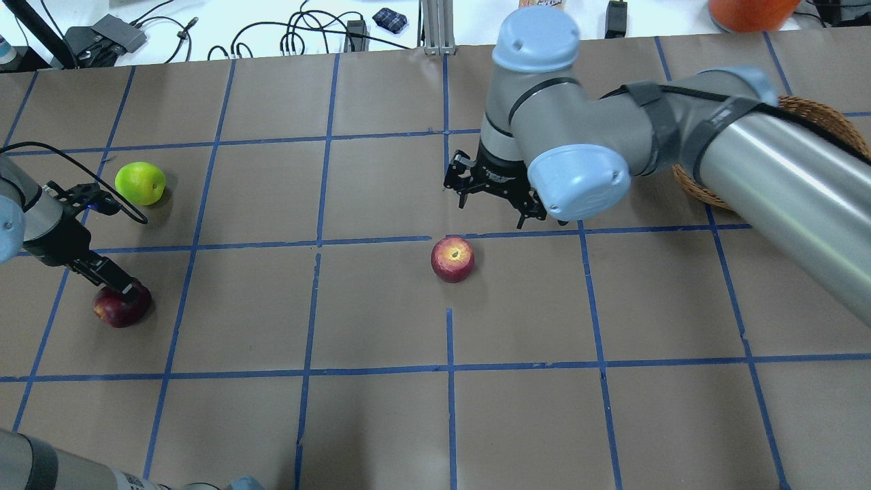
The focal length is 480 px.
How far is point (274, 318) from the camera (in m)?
0.838
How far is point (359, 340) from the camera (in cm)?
81.1
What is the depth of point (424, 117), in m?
1.000
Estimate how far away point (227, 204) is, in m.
0.940
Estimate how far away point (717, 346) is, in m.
0.776
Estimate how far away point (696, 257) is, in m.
0.839
